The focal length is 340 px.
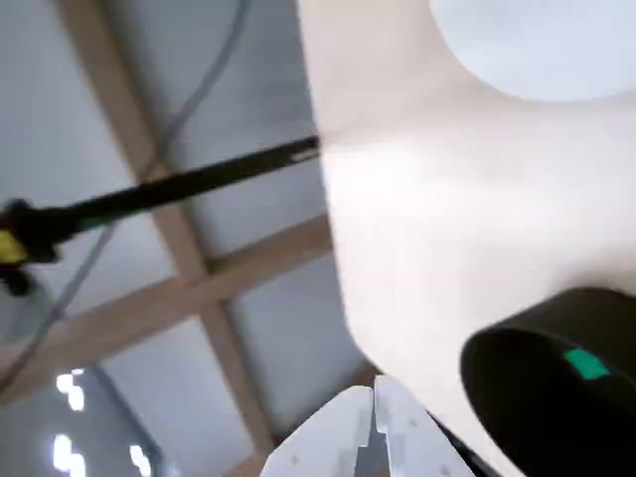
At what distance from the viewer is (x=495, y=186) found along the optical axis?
26.3cm

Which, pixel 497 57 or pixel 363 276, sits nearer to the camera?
pixel 497 57

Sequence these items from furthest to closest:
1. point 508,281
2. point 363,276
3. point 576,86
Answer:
point 363,276
point 508,281
point 576,86

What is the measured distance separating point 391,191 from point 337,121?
0.332 feet

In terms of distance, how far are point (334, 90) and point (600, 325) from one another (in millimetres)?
307

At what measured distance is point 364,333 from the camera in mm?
486

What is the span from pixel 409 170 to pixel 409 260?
95 mm

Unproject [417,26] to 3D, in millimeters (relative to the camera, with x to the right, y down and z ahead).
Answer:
(99, -182, 268)

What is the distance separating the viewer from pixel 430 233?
1.080ft

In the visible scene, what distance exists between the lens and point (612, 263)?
21.9 cm

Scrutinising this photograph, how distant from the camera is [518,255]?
0.268 meters

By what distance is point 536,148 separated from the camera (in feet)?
0.761

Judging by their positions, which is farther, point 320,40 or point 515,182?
point 320,40

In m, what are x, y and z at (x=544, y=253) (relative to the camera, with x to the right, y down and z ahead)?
(0.185, -0.005, 0.252)

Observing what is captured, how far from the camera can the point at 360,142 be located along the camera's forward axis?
0.364 m

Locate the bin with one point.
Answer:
[595,310]

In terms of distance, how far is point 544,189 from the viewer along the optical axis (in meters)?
0.236

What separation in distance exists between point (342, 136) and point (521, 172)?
190 millimetres
